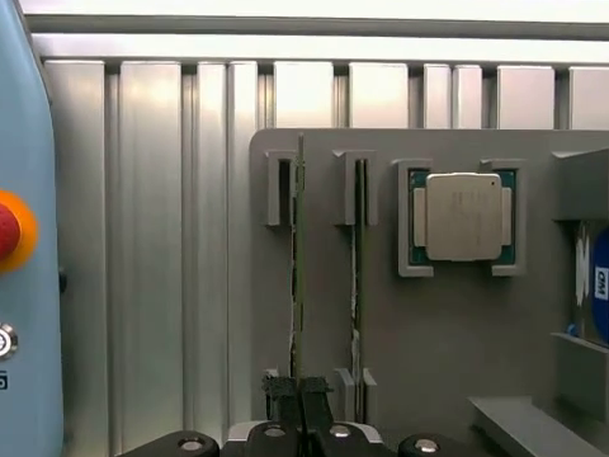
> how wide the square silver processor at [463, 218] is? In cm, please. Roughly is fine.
Just about 4 centimetres.
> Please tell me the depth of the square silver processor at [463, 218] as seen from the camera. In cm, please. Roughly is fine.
The square silver processor at [463, 218] sits about 24 centimetres away.
